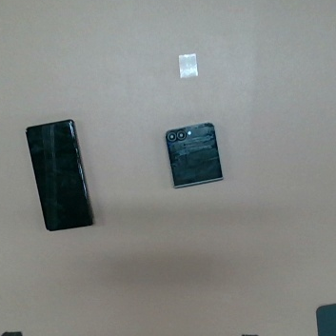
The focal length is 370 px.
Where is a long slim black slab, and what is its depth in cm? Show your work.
Position in the image: (59, 174)
Edge pixels: (49, 122), (70, 228)
Size in pixels = √((70 - 49)² + (228 - 122)²) = 108 px
Real size ≈ 15.6 cm
Depth = focal length · real size / size in pixels = 370 · 15.6 / 108 = 53.4 cm
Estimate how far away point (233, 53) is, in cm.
50.2
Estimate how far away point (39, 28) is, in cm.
50.6
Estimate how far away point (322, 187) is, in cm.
53.3
